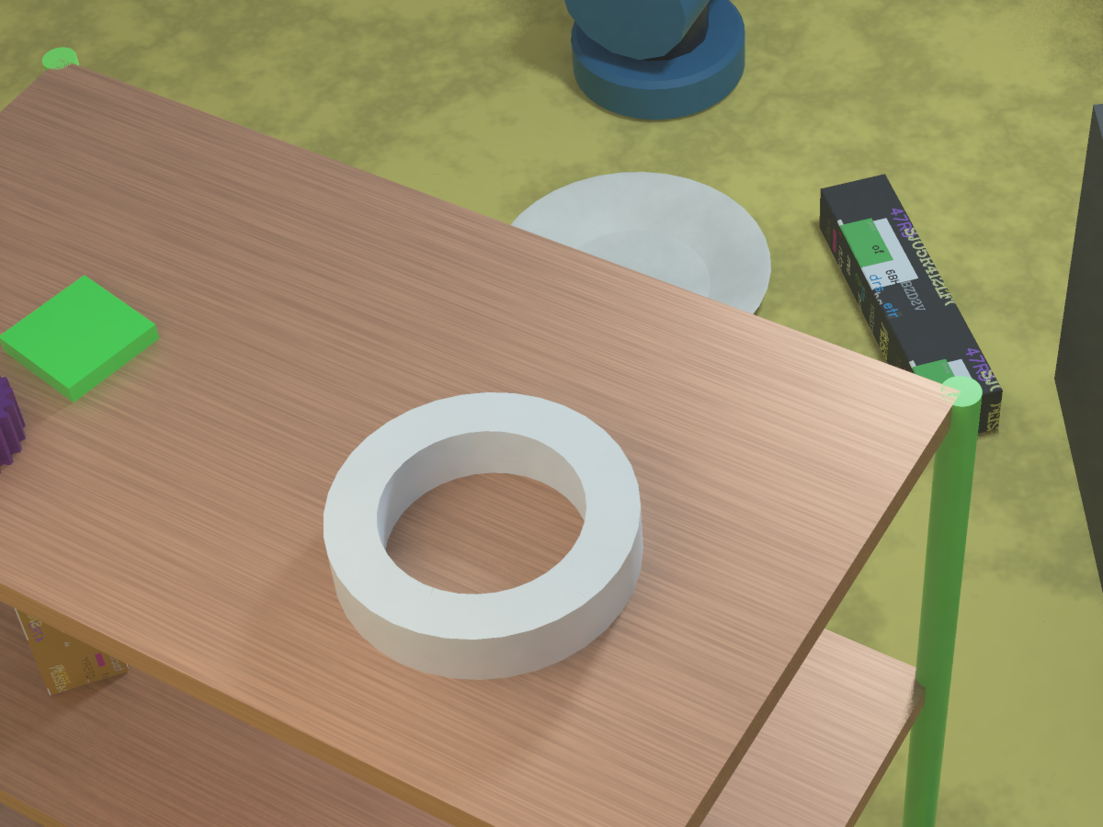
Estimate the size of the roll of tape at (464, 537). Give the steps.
Actual size ≈ 11.3 cm
Edge pixels: (326, 550), (640, 521)
Size in the image = √((640 − 326)² + (550 − 521)²) = 315 px
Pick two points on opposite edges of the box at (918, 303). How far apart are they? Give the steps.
Actual size ≈ 5.4 cm
Edge pixels: (870, 329), (947, 288)
Size in the image = √((947 − 870)² + (329 − 288)²) = 87 px
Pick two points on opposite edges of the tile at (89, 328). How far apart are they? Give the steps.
Actual size ≈ 4.7 cm
Edge pixels: (32, 372), (124, 303)
Size in the image = √((124 − 32)² + (372 − 303)²) = 115 px
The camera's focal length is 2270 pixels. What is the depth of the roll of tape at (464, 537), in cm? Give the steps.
Distance = focal length × actual size ÷ size in the image = 2270 × 11.3 ÷ 315 = 81.4 cm
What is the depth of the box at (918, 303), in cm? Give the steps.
Distance = focal length × actual size ÷ size in the image = 2270 × 5.4 ÷ 87 = 140.9 cm
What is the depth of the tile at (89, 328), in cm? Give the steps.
Distance = focal length × actual size ÷ size in the image = 2270 × 4.7 ÷ 115 = 92.8 cm
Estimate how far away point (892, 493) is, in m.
0.840
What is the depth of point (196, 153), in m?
0.995
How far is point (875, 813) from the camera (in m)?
1.198
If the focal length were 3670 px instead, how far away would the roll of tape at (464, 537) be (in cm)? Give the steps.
Distance = focal length × actual size ÷ size in the image = 3670 × 11.3 ÷ 315 = 131.7 cm
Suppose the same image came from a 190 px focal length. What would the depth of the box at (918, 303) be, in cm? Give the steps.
Distance = focal length × actual size ÷ size in the image = 190 × 5.4 ÷ 87 = 11.8 cm
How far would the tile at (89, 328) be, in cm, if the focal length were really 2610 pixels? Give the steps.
Distance = focal length × actual size ÷ size in the image = 2610 × 4.7 ÷ 115 = 106.7 cm
